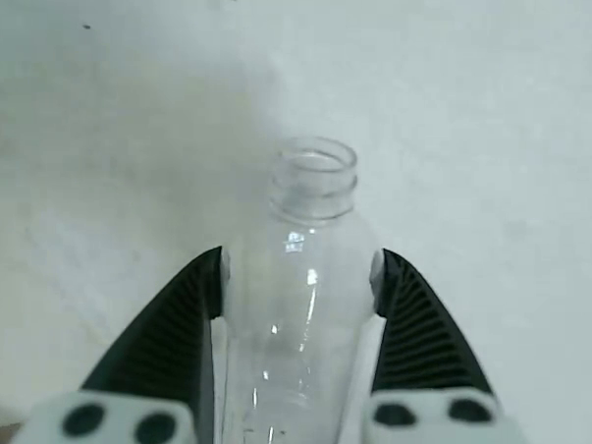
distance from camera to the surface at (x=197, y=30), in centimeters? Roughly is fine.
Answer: The camera sees the surface at (x=197, y=30) at a depth of 13 cm.
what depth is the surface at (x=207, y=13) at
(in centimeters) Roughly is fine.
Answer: The distance from the camera to the surface at (x=207, y=13) is 12 cm.
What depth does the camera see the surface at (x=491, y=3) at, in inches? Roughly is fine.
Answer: Seen from the camera, the surface at (x=491, y=3) lies at a depth of 5 in.
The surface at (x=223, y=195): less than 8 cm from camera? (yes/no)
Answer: No
